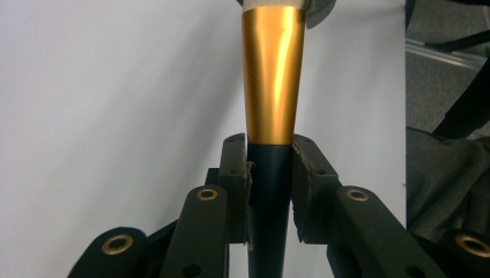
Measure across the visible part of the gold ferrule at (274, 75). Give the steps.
True span: about 1.8 cm
Edge pixels: (244, 75), (299, 75)
Apparent span = 299 - 244 = 55 px
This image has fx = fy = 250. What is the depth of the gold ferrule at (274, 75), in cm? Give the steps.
Distance from the camera = focal length * true span / apparent span = 250 * 1.8 / 55 = 8.2 cm
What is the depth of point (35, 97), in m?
0.210
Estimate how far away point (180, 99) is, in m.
0.218
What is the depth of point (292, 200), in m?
0.091
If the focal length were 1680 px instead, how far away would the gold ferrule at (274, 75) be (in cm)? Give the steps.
Distance from the camera = focal length * true span / apparent span = 1680 * 1.8 / 55 = 55.0 cm
